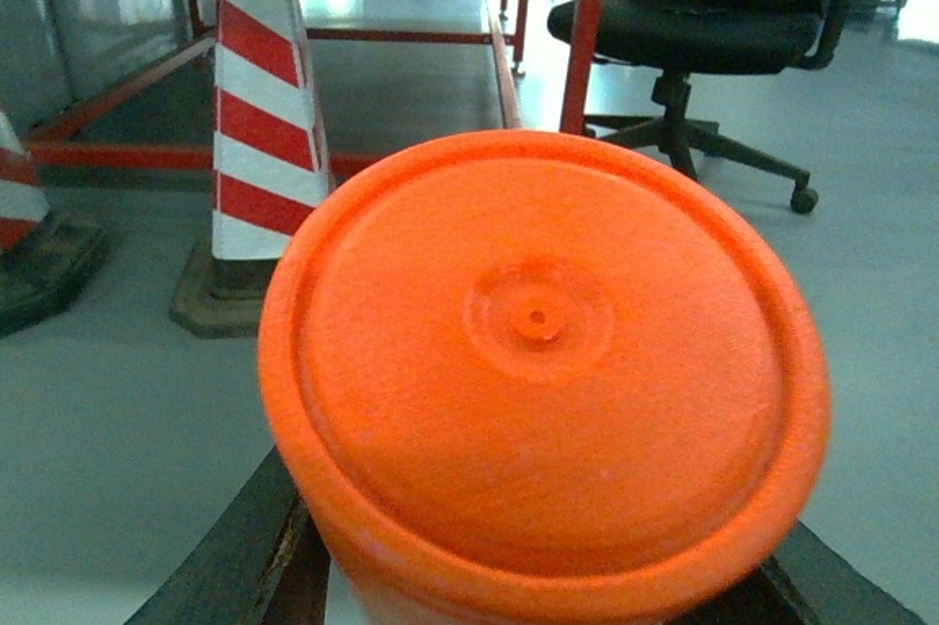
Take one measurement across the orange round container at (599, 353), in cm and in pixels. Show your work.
Real span ≈ 5.1 cm
Edge pixels: (303, 501), (781, 263)
Span in the image = √((781 - 303)² + (501 - 263)²) = 534 px
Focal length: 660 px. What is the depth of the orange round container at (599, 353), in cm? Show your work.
Depth = focal length · real span / span in the image = 660 · 5.1 / 534 = 6.3 cm
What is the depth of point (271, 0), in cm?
95.1
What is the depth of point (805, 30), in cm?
126.6
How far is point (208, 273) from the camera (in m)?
1.196
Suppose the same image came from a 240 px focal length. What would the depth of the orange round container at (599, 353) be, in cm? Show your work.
Depth = focal length · real span / span in the image = 240 · 5.1 / 534 = 2.3 cm
